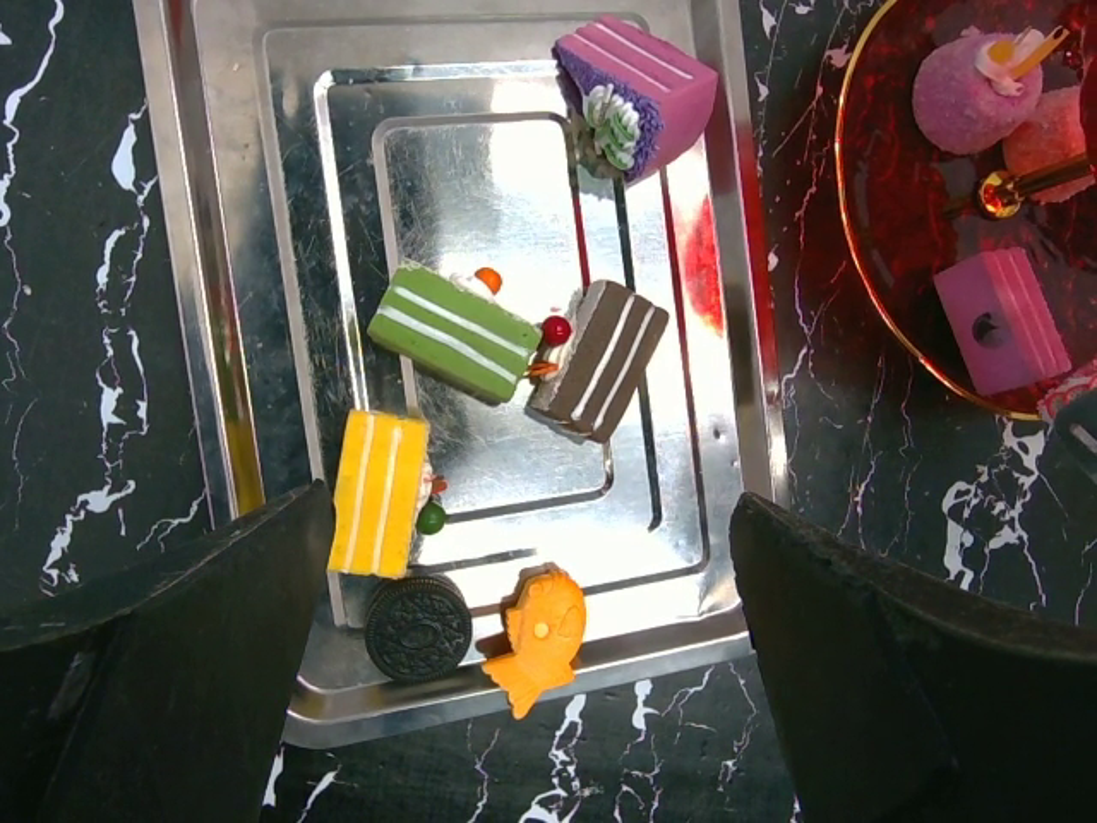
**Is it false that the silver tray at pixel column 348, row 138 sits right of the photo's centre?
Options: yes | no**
yes

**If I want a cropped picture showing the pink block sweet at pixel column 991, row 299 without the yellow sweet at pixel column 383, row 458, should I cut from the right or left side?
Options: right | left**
left

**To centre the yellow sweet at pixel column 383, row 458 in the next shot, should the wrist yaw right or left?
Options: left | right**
left

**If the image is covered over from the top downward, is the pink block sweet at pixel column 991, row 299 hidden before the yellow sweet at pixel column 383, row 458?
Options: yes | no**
yes

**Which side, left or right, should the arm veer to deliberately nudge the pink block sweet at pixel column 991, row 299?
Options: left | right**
right

